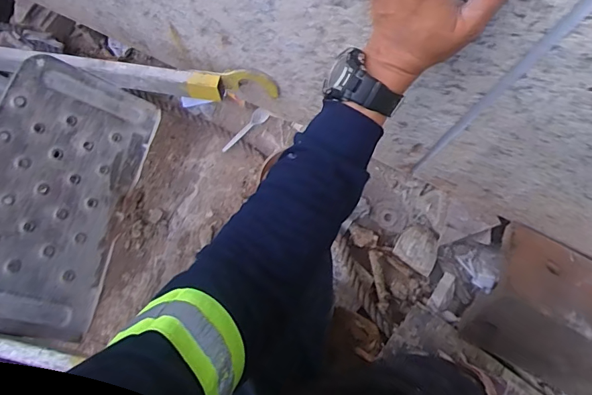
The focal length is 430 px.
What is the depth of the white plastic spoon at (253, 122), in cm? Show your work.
Edges: (222, 152), (265, 109)
Physical span parallel to the image plane ≈ 13.3 cm
Apparent span = √((265 - 222)² + (152 - 109)²) = 61 px
Depth = focal length × physical span / apparent span = 430 × 13.3 / 61 = 93.8 cm
